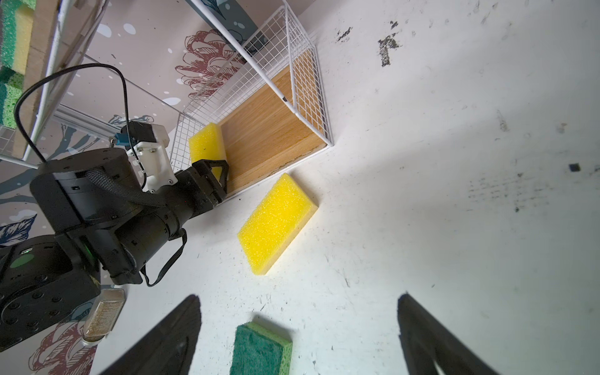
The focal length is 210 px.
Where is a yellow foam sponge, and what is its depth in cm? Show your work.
Location: (286, 208)
Endpoints: (247, 257), (301, 189)
Apparent size = √((301 − 247)² + (257 − 189)²) = 87 px
Real size ≈ 11.5 cm
Depth = focal length × real size ÷ apparent size = 210 × 11.5 ÷ 87 = 27.8 cm
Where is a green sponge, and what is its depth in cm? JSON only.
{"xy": [261, 350], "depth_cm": 22.8}
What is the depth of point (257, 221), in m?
0.293
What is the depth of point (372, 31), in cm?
29.8
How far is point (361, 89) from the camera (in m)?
0.279
